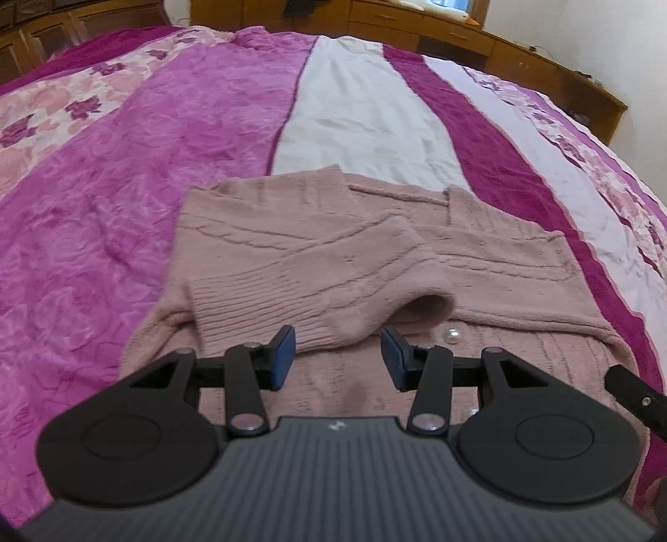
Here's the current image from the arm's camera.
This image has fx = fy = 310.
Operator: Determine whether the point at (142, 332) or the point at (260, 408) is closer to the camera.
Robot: the point at (260, 408)
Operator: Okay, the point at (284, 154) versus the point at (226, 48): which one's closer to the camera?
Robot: the point at (284, 154)
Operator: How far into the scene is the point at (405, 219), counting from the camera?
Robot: 27.0 centimeters
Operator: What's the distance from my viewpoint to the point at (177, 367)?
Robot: 7.9 centimeters
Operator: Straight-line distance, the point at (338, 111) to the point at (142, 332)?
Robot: 47.8 centimeters
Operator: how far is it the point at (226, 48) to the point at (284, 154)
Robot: 83.2 centimeters
